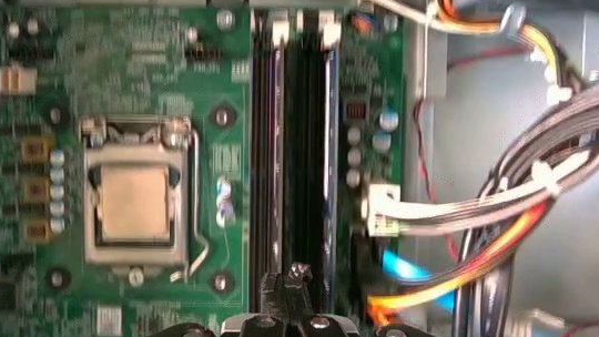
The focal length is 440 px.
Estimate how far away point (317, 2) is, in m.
0.201
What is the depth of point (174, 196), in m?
0.194
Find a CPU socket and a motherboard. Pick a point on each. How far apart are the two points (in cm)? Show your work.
CPU socket: at (136, 190), depth ≈ 19.4 cm
Motherboard: at (77, 138), depth ≈ 19.7 cm
Difference across the image ≈ 3.6 cm
Depth difference = 19.7 - 19.4 = 0.3 cm
Total distance = √(difference across the image² + depth difference²) = √(3.6² + 0.3²) = 3.6 cm
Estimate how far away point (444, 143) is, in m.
0.213
